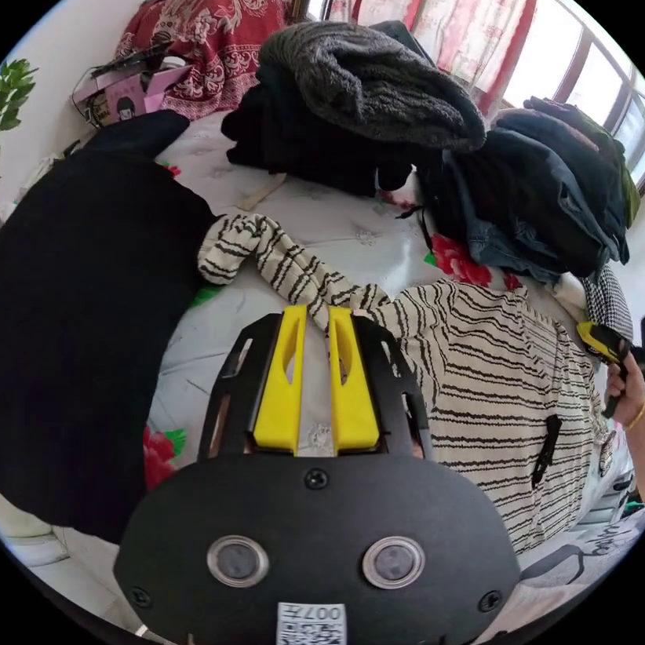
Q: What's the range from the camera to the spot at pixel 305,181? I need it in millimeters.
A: 348
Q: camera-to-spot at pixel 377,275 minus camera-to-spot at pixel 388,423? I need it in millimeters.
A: 221
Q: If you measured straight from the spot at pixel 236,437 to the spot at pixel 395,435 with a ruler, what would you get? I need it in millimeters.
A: 50
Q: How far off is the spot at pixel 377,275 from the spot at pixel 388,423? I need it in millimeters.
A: 247
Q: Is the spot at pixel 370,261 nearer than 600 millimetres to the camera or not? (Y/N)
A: Y
